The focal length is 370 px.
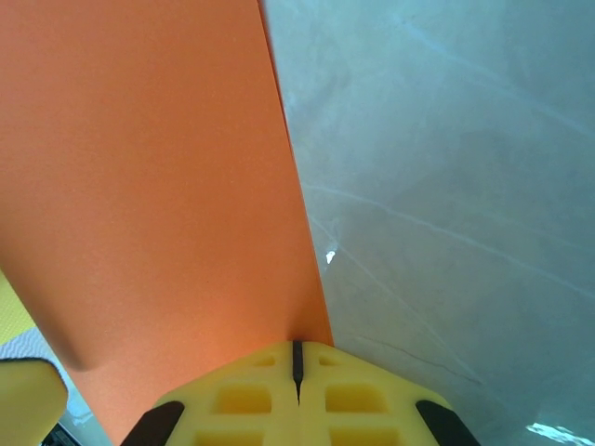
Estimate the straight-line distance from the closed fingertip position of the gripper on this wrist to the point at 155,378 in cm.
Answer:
4.5

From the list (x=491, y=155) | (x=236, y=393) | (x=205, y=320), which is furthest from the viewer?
(x=205, y=320)

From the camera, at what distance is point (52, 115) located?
8.3 centimetres

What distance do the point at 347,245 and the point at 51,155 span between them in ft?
0.239

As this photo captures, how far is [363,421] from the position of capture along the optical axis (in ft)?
0.190

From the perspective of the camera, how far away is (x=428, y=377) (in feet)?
0.239

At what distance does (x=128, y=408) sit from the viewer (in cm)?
11.2

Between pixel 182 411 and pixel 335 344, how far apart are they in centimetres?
3.7

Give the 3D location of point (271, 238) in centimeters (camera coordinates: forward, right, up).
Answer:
(7.8, -0.5, -0.3)

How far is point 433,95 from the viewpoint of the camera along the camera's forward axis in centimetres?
5.1

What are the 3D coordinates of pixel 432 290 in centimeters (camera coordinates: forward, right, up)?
(6.4, 2.5, -1.2)

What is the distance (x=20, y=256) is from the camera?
100 mm

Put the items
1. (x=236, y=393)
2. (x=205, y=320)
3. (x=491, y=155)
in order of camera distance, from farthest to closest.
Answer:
(x=205, y=320) > (x=236, y=393) > (x=491, y=155)

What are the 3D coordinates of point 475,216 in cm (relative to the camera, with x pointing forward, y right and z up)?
(5.5, 2.7, 0.1)

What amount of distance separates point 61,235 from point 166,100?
4.9 cm

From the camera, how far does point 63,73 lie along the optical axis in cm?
7.8

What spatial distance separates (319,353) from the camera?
0.082 meters

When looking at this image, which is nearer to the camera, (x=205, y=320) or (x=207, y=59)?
(x=207, y=59)

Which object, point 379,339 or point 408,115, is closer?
point 408,115

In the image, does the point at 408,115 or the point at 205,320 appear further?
the point at 205,320

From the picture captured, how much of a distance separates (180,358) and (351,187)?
0.229 ft

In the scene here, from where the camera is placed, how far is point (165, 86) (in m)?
0.072

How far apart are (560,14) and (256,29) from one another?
1.72 inches

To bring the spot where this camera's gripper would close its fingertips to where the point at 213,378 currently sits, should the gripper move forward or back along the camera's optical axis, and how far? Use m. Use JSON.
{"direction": "back", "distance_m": 0.021}

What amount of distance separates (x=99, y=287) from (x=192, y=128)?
5.3cm

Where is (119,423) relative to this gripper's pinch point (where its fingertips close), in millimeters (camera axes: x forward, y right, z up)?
(23, -57, -29)

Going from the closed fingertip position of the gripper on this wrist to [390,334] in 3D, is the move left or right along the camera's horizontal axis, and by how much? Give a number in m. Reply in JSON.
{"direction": "right", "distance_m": 0.018}
